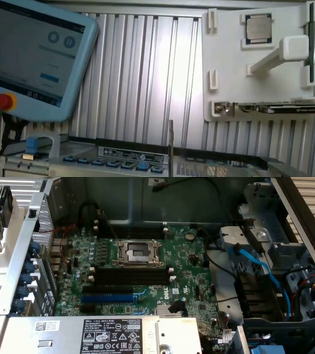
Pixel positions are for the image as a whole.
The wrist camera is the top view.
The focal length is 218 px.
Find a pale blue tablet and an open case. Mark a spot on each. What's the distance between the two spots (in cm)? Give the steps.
Pale blue tablet: pixel (30, 51), depth: about 42.7 cm
Open case: pixel (145, 156), depth: about 42.0 cm
Difference in the image plane: about 30.9 cm
Depth difference = 42.7 - 42.0 = 0.7 cm
Straight-line distance = sqrt(difference in the image plane^2 + depth difference^2) = sqrt(30.9^2 + 0.7^2) = 30.9 cm
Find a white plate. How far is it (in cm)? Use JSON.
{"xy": [228, 68], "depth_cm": 40.8}
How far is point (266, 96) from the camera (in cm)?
40.0
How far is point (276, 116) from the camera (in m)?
0.402
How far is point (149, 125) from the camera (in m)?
0.434
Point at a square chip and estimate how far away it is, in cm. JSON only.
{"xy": [258, 26], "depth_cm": 38.9}
